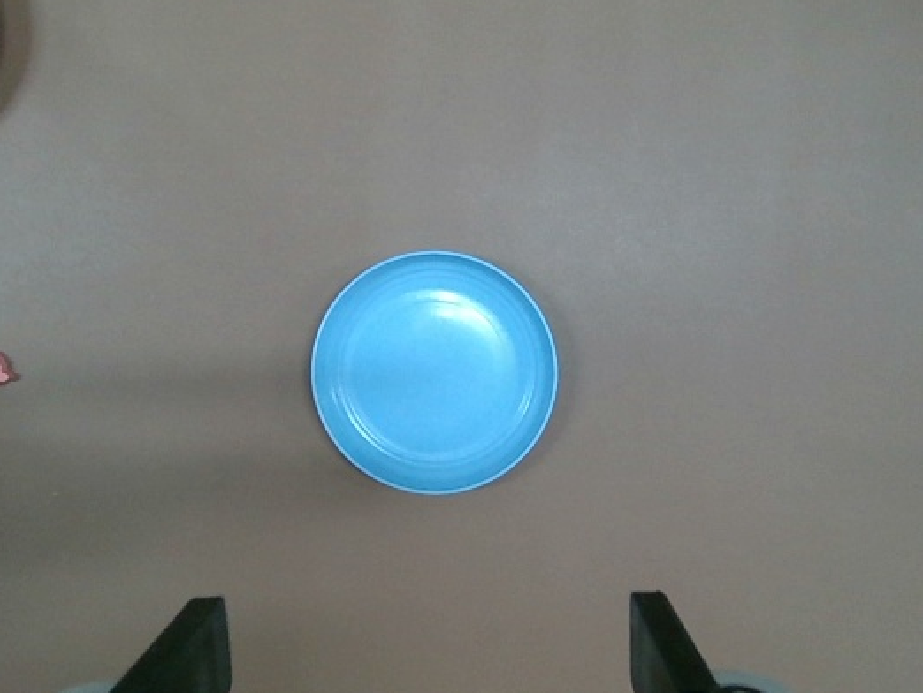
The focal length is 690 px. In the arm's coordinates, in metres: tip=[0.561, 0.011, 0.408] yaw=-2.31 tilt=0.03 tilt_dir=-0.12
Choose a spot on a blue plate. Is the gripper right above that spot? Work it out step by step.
Blue plate: at (434, 372)
Going straight down, the gripper lands at: (467, 383)
Error right in the image ≈ -0.026 m
Error up in the image ≈ 0.010 m
Image right, in the arm's axes = (cos(yaw), sin(yaw)) = (cos(-2.31), sin(-2.31)) = (-0.674, -0.739)
Image up, in the arm's axes = (-sin(yaw), cos(yaw)) = (0.739, -0.674)
Move = error right × image right + error up × image up = -0.026 × (-0.674, -0.739) + 0.010 × (0.739, -0.674) = (0.025, 0.012) m
New position = tip + move = (0.561, 0.011) + (0.025, 0.012) = (0.586, 0.023) m
Distance to move = √(0.025² + 0.012²) = 0.028 m
Lined up (within 0.02 m)? 0.028 ≥ 0.02, so no
